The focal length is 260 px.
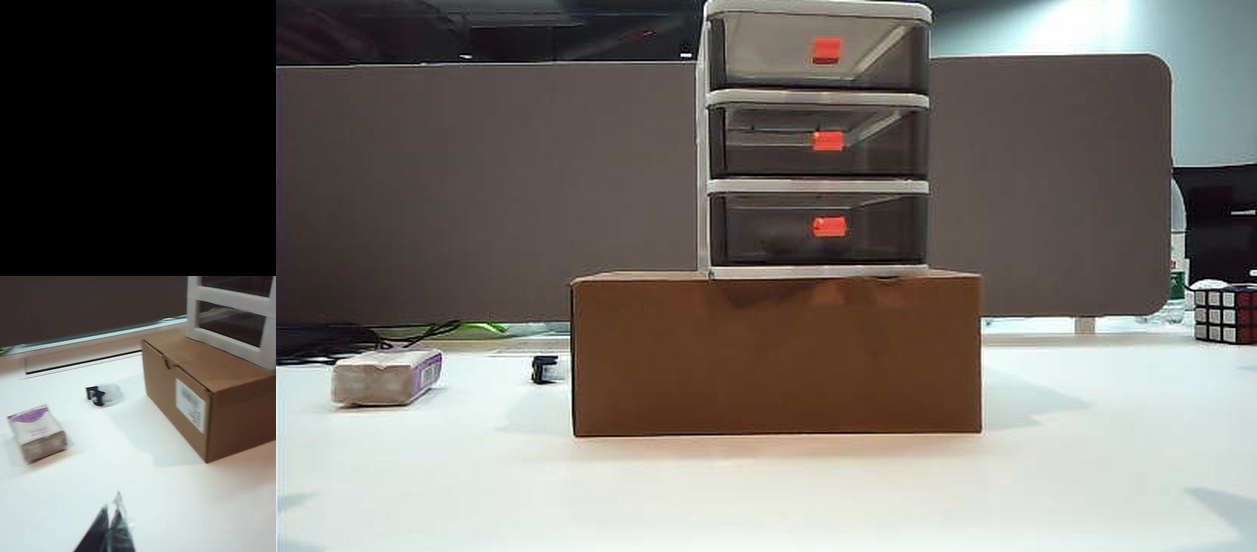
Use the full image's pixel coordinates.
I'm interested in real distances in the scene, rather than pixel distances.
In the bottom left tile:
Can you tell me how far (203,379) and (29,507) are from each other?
0.219 meters

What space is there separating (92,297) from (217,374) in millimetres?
449

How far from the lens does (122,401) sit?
420 millimetres

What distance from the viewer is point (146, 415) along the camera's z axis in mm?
382

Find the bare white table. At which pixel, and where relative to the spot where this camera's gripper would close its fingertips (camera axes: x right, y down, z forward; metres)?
(189, 506), offset (0.059, 0.051, 0.158)

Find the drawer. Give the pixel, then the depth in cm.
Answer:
(252, 316), 27.9 cm

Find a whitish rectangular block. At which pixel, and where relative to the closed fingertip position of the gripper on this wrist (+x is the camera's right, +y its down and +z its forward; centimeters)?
(37, 433), offset (-11.4, -1.5, 22.5)

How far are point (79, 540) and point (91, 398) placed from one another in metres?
0.238

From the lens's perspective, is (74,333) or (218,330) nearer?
(218,330)

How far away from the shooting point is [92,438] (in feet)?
1.144

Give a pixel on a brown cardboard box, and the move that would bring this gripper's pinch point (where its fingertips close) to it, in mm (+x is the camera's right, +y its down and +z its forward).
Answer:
(218, 403), offset (88, -49, 162)

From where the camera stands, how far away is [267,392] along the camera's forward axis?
0.274 m

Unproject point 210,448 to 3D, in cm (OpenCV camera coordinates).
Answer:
(8.0, 3.8, 28.6)

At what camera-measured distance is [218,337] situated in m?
0.320

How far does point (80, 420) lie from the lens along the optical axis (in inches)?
15.20

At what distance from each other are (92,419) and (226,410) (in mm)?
197

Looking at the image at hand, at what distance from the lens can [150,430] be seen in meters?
0.353

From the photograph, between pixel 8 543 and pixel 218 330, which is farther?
pixel 218 330

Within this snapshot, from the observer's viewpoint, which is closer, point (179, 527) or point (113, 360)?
point (179, 527)

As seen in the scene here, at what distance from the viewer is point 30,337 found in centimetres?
61.2

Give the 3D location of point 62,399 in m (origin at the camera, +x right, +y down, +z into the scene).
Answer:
(-0.126, -0.025, 0.438)
